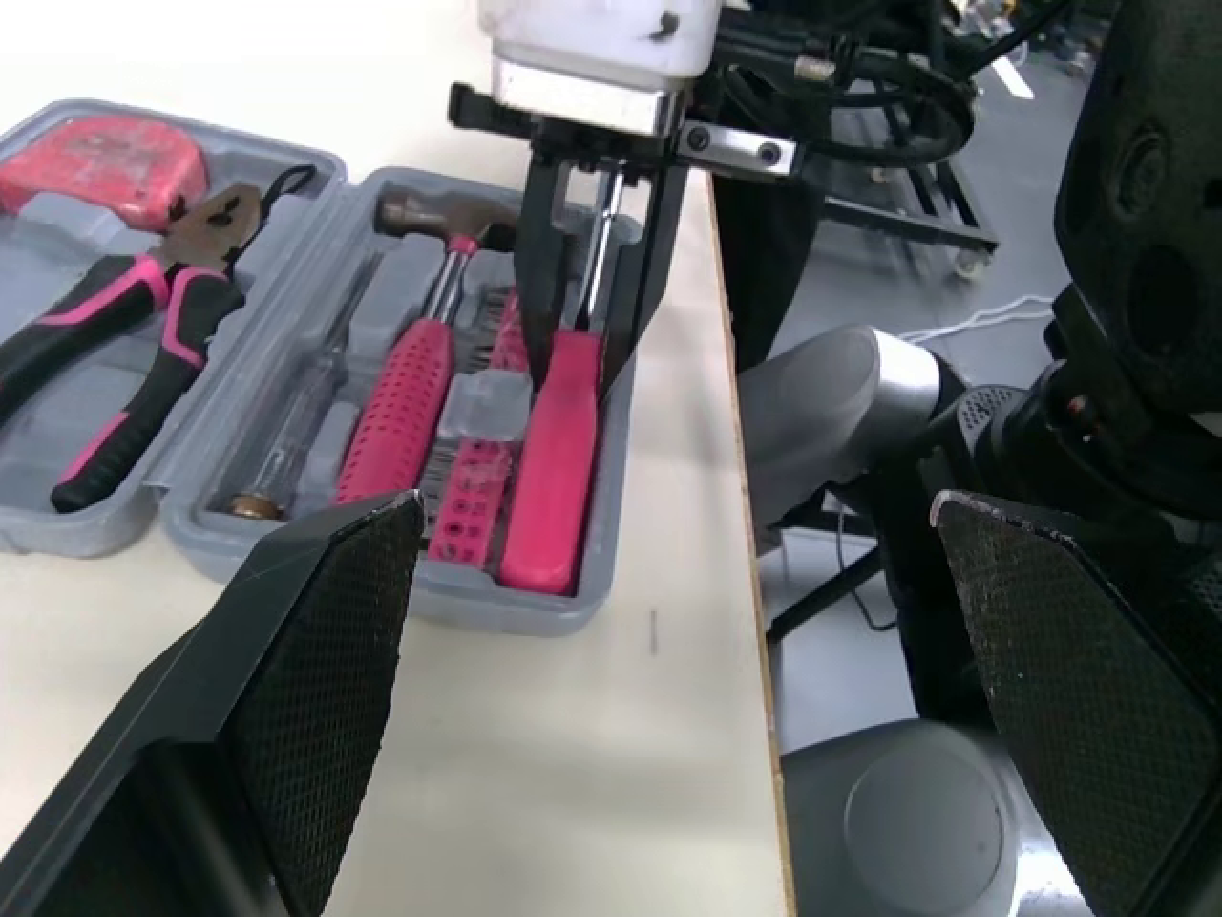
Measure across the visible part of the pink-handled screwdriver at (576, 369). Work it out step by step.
Real span ≈ 12.3 cm
Endpoints: (534, 590), (613, 175)
Span in pixels = √((613 − 534)² + (590 − 175)²) = 422 px
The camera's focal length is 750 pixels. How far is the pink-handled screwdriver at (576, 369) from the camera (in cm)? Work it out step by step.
Distance = focal length × real span ÷ span in pixels = 750 × 12.3 ÷ 422 = 21.9 cm
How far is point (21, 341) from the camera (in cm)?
21.7
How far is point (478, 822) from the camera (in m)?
0.17
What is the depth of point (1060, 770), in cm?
7.5
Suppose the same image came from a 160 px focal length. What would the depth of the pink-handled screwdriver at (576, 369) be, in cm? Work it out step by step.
Distance = focal length × real span ÷ span in pixels = 160 × 12.3 ÷ 422 = 4.7 cm
